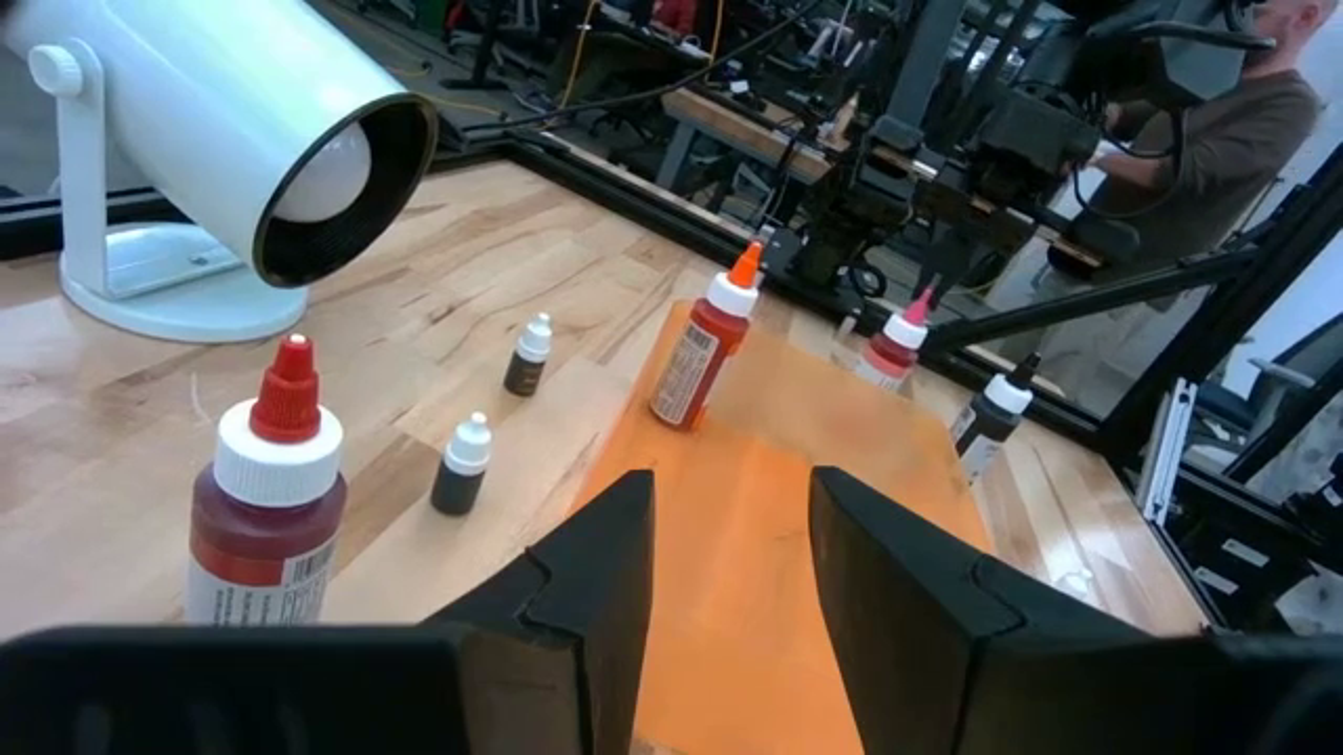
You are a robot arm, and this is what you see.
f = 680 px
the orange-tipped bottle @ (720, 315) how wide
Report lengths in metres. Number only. 0.031
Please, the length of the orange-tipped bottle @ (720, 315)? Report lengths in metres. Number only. 0.121
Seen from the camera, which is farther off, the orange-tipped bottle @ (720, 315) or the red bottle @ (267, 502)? orange-tipped bottle
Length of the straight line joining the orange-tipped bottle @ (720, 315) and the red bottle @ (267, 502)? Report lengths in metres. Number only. 0.266
